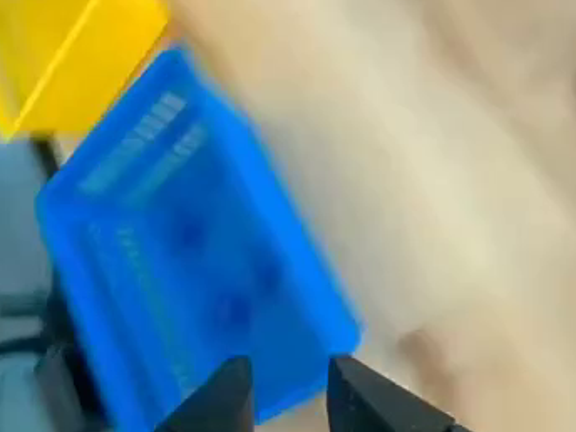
The yellow basket at pixel x=102, y=17: how far in front of the fingers, along the direction the hand points? I need it in cm. Something like 19.7 centimetres.
The blue basket at pixel x=198, y=283, relative to the gripper: left side or right side? Should be left.
How far does the yellow basket at pixel x=102, y=17 sit to either side of the jaws? I need it in cm. My estimate is 8.0 centimetres to the left.
i need the depth for the blue basket at pixel x=198, y=283
I need it in cm. The blue basket at pixel x=198, y=283 sits about 29.0 centimetres away.
